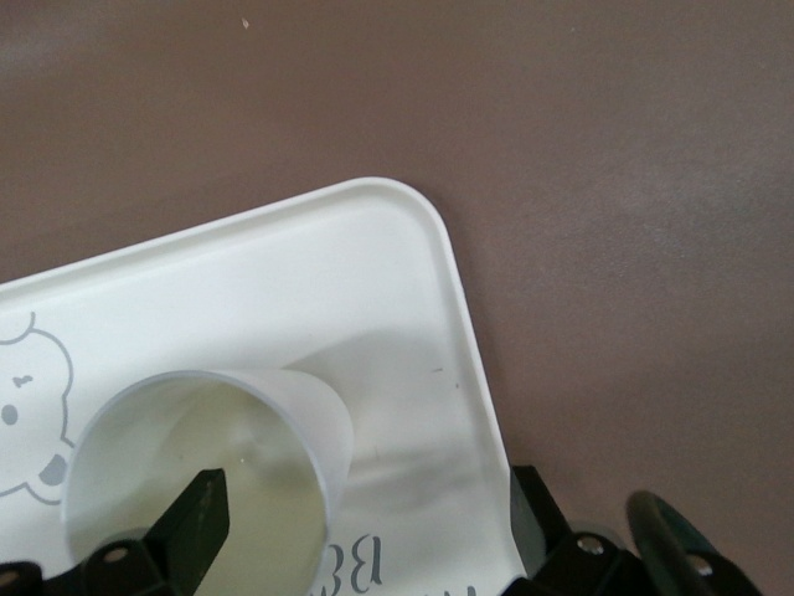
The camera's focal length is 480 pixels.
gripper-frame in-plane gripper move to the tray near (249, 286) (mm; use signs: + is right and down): (-55, -60)
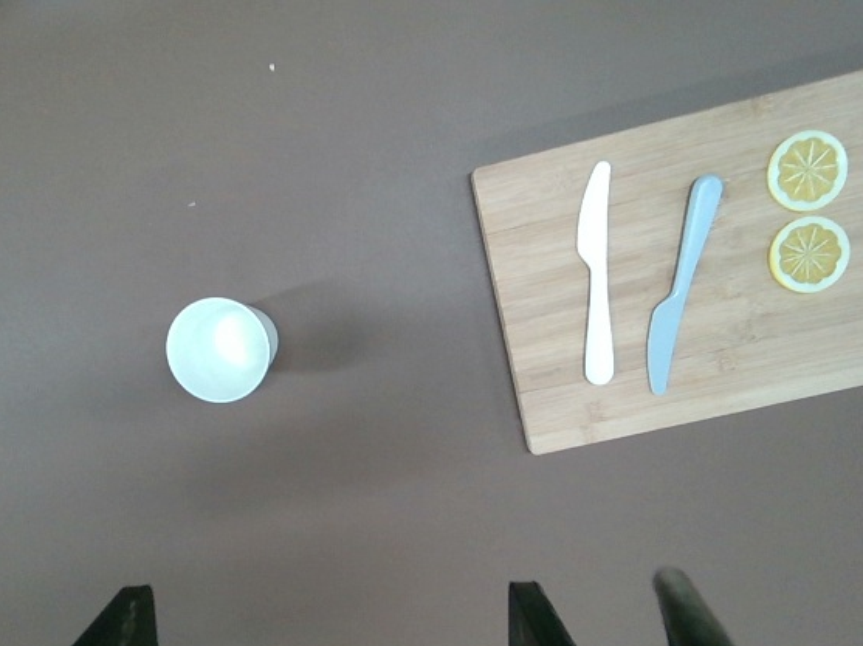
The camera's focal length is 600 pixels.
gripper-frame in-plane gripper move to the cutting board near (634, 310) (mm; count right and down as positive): (+223, -74)
